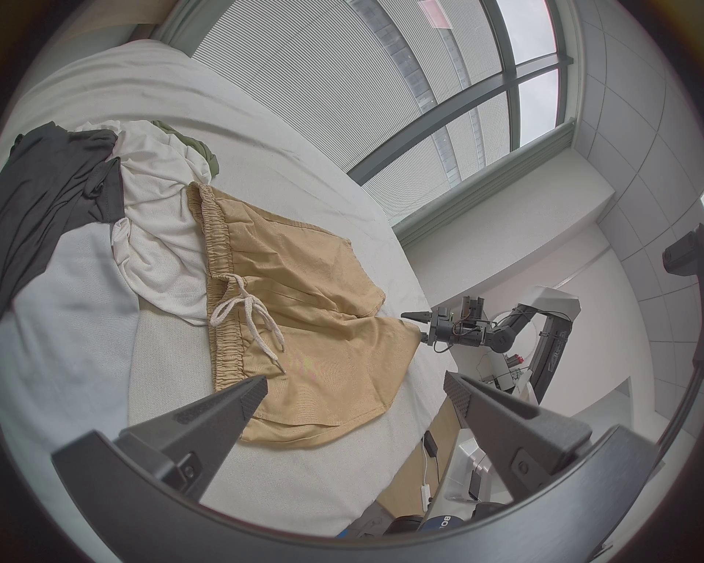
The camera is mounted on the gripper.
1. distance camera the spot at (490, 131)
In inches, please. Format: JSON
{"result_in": 45.9}
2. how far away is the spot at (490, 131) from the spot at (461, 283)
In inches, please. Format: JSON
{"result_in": 60.7}
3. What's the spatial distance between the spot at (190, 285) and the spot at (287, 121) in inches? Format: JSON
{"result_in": 47.8}
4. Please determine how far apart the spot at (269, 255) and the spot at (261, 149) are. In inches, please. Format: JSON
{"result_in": 16.8}
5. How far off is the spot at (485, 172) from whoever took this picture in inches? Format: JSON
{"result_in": 58.9}
